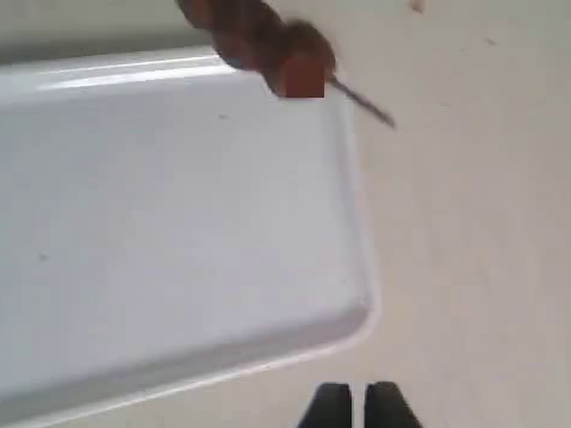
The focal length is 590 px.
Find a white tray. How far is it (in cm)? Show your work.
Location: (168, 233)
Edges: (142, 53), (177, 389)
Apparent span = √((177 - 142)² + (389 - 53)²) = 338 px
Physical span ≈ 19.2 cm
Distance = focal length · physical span / apparent span = 590 · 19.2 / 338 = 33.5 cm
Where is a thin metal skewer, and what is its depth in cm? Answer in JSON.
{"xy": [353, 95], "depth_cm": 37.0}
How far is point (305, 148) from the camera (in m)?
0.363
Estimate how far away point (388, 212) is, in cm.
37.4
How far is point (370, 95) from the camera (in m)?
0.373
